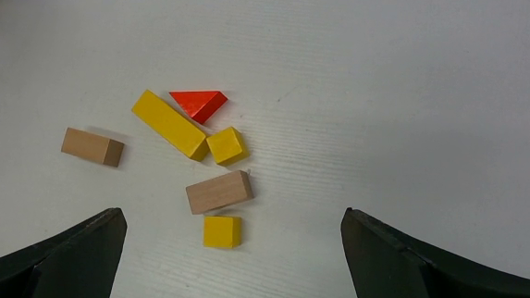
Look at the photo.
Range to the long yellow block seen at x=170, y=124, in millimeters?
317 millimeters
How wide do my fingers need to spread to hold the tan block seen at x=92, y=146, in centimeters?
2.5 centimeters
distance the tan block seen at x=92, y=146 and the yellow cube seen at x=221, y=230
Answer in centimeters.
14.6 centimeters
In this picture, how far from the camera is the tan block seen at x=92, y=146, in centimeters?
33.7 centimeters
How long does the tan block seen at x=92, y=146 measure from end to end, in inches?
2.2 inches
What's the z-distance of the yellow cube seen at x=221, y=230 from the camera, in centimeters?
29.4 centimeters
